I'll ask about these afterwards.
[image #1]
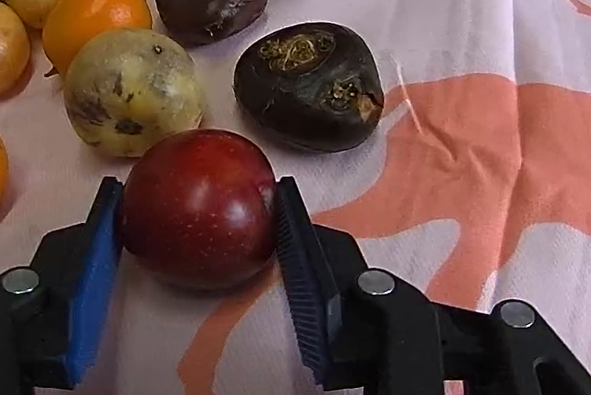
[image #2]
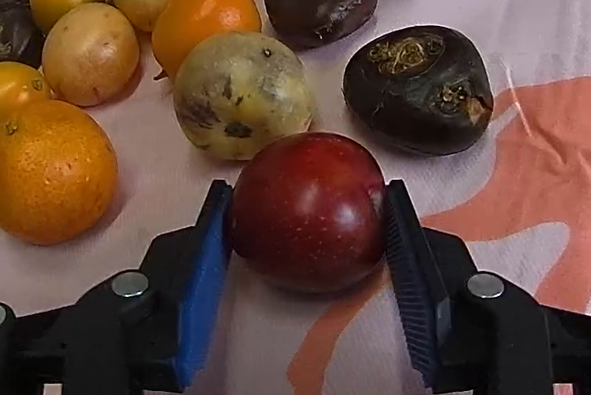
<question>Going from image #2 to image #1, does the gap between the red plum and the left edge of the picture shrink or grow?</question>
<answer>shrink</answer>
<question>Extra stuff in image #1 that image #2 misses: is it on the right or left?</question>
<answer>right</answer>
